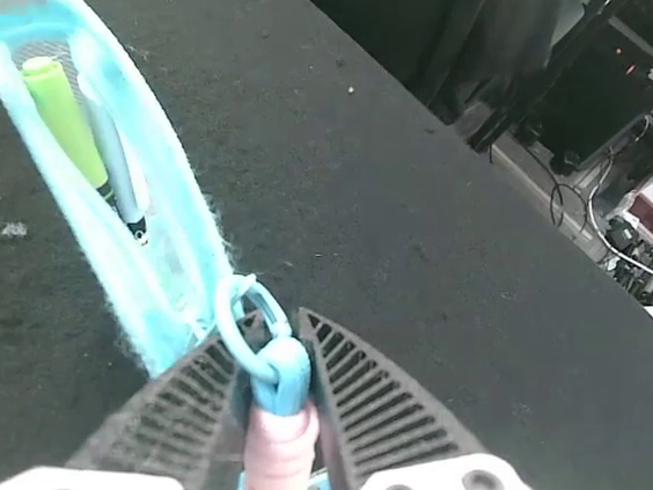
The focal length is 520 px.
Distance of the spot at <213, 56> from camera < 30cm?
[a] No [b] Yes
a
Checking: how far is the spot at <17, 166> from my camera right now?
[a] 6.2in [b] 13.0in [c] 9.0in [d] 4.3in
b
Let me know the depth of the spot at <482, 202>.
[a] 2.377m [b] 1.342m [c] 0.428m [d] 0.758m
c
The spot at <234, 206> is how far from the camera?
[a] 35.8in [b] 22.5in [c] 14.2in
c
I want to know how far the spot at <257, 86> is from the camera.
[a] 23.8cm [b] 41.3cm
b
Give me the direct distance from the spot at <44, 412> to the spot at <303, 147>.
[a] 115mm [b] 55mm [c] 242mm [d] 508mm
c
